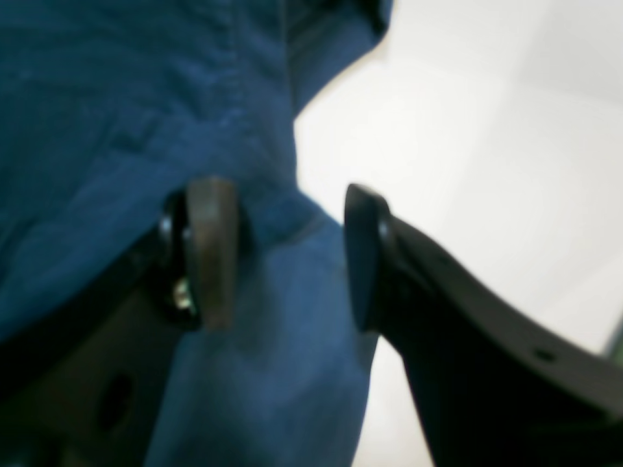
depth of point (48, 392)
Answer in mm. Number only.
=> 48
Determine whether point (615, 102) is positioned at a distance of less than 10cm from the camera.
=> no
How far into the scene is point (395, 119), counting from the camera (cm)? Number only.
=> 16.6
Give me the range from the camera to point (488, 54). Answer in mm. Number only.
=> 177
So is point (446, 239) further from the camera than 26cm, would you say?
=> no
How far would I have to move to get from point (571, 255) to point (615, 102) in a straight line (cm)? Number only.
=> 8.8
